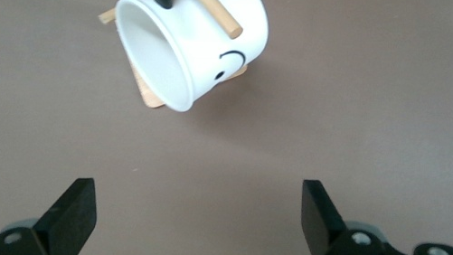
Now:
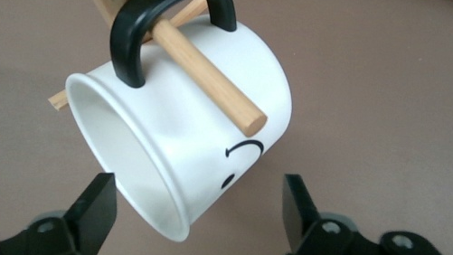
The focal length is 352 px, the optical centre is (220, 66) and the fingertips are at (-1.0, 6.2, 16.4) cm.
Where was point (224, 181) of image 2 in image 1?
[217, 74]
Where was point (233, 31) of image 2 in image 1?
out of view
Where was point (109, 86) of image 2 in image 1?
[150, 6]
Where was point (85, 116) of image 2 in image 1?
[126, 27]
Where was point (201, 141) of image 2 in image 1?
[204, 45]
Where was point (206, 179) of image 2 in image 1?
[206, 69]
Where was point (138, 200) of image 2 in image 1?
[158, 89]
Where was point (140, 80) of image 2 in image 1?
[169, 4]
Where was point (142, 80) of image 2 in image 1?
[170, 5]
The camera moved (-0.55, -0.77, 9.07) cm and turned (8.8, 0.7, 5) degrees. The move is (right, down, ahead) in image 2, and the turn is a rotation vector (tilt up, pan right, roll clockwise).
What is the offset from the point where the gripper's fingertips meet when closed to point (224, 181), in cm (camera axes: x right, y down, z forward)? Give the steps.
Match in image 1: (217, 74)
Lens distortion: small
With the camera's turn undone = (217, 74) rotated by (-8.8, -0.7, -5) degrees = (216, 129)
Shift in y = 129 - 181 = -52 px
Pixels from centre = 129 - 66 = 63 px
Depth = (focal length * move down - pixels from centre * move ahead) / shift = (352 * (-0.77) - 63 * 9.07) / (-52) = (-271.04 - 571.41) / (-52) = -842.45 / (-52) = 16.2 cm
Right of the camera = (x - centre x) * depth / focal length = (224 - 220) * 16.2 / 352 = 0.2 cm
Down from the camera = (y - centre y) * depth / focal length = (181 - 66) * 16.2 / 352 = 5.3 cm
Offset = (right, down, depth) - fingertips = (0.2, 5.3, 16.2) - (-1.0, 6.2, 16.4) = (1.2, -0.9, -0.2) cm
Would closing now pinch that exact spot? yes
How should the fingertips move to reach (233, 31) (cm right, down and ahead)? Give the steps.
Match in image 1: out of view, so can't triangulate
Depth by eye ~ 17.8 cm
Right of the camera = (x - centre x) * depth / focal length = (233 - 220) * 17.8 / 352 = 0.7 cm
Down from the camera = (y - centre y) * depth / focal length = (31 - 66) * 17.8 / 352 = -1.8 cm
Offset = (right, down, depth) - fingertips = (0.7, -1.8, 17.8) - (-1.0, 6.2, 16.4) = (1.7, -8.0, 1.4) cm
Would closing now pinch that exact spot? no
